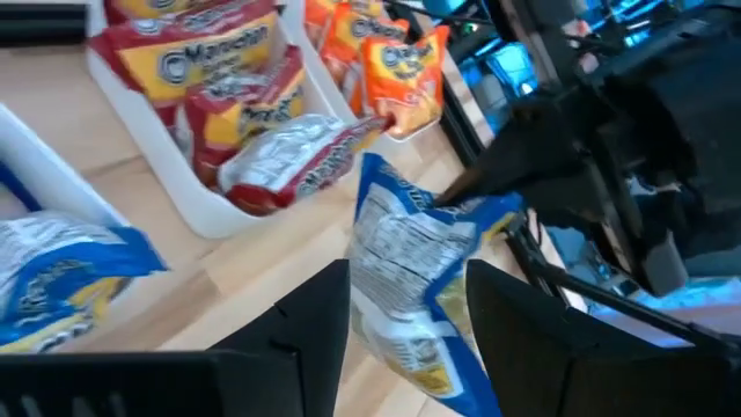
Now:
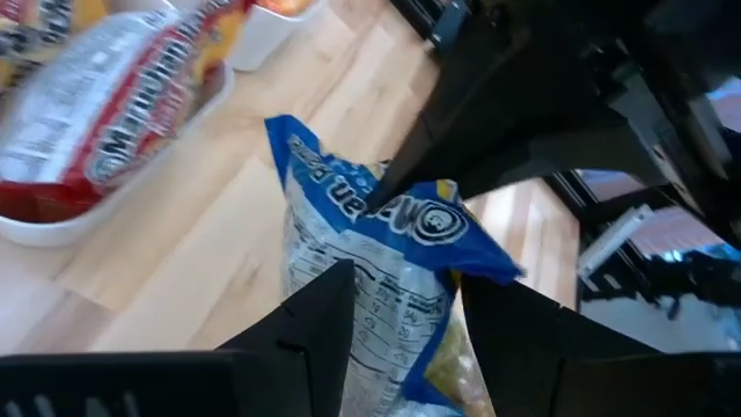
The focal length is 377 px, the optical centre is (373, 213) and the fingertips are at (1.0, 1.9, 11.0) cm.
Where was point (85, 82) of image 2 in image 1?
[302, 145]
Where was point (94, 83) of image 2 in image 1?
[308, 147]
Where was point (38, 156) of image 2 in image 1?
[273, 175]
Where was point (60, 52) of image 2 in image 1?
[281, 126]
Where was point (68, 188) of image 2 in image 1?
[277, 197]
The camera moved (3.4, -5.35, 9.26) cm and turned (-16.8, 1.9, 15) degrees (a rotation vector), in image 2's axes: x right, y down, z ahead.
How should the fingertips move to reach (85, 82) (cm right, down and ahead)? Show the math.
In image 1: (302, 145)
Lens distortion: small
Corrected for the turn = (302, 145) rotated by (16.8, -1.9, -15) degrees = (249, 47)
Disparity in x = 249 - 85 = 164 px
Pixels from centre = 249 - 373 = -124 px
Depth = (focal length * move right - pixels from centre * move ahead) / disparity = (377 * 3.4 - (-124) * 9.26) / 164 = (1281.8 - (-1148.24)) / 164 = 2430.04 / 164 = 14.8 cm
Right of the camera: about -11.5 cm
Down from the camera: about -5.2 cm
From the fingertips = (right, down, depth) - fingertips = (-11.5, -5.2, 14.8) - (1.0, 1.9, 11.0) = (-12.5, -7.1, 3.8) cm
Is that point where the fingertips would close? no
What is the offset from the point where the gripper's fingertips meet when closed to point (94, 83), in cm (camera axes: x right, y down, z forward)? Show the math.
In image 1: (308, 147)
Lens distortion: small
Corrected for the turn = (308, 147) rotated by (16.8, -1.9, -15) degrees = (256, 47)
Disparity in x = 256 - 94 = 162 px
Pixels from centre = 256 - 373 = -117 px
Depth = (focal length * move right - pixels from centre * move ahead) / disparity = (377 * 3.4 - (-117) * 9.26) / 162 = (1281.8 - (-1083.42)) / 162 = 2365.22 / 162 = 14.6 cm
Right of the camera: about -11.0 cm
Down from the camera: about -5.1 cm
From the fingertips = (right, down, depth) - fingertips = (-11.0, -5.1, 14.6) - (1.0, 1.9, 11.0) = (-12.0, -7.0, 3.6) cm
Is that point where the fingertips would close? no
